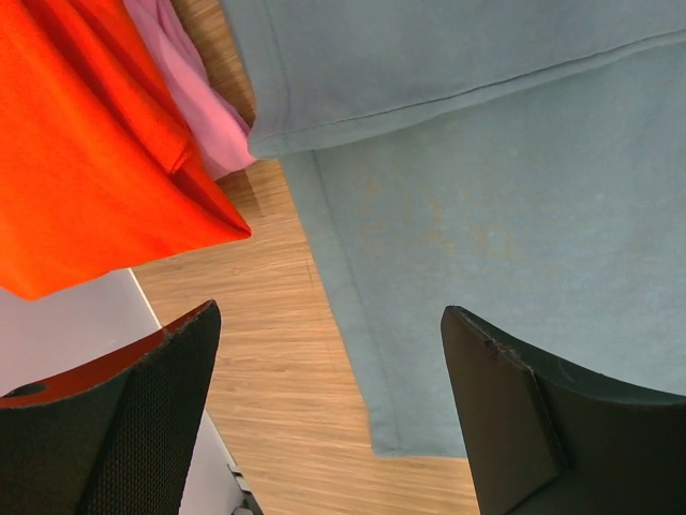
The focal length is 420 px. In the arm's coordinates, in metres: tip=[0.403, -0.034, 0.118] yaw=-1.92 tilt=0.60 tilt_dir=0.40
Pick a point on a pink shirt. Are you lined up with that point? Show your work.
Pink shirt: at (182, 86)
Spot straight below the gripper: (414, 219)
Error right in the picture ≈ -0.116 m
Error up in the picture ≈ 0.068 m
Picture right, in the arm's axes = (cos(yaw), sin(yaw)) = (cos(-1.92), sin(-1.92)) = (-0.342, -0.940)
Picture up, in the arm's axes = (-sin(yaw), cos(yaw)) = (0.940, -0.342)
Move = error right × picture right + error up × picture up = -0.116 × (-0.342, -0.940) + 0.068 × (0.940, -0.342) = (0.104, 0.086) m
New position = tip + move = (0.403, -0.034) + (0.104, 0.086) = (0.507, 0.052) m
Distance to move = √(0.104² + 0.086²) = 0.135 m
Lined up (within 0.02 m)? 0.135 ≥ 0.02, so no
